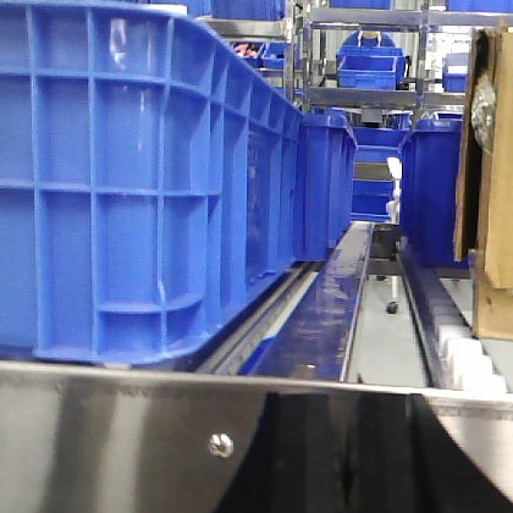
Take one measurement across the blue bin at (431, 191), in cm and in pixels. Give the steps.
True size ≈ 17.3 cm
Opposite edges: (429, 120), (434, 266)
Size in the image = √((434 − 429)² + (266 − 120)²) = 146 px
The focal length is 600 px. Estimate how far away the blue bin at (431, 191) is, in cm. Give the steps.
Depth = focal length × true size / size in the image = 600 × 17.3 / 146 = 71.1 cm
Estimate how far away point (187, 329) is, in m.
0.316
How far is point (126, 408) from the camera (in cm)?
23.0
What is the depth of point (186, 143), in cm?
30.1
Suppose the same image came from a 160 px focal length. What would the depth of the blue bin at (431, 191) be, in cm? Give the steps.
Depth = focal length × true size / size in the image = 160 × 17.3 / 146 = 19.0 cm
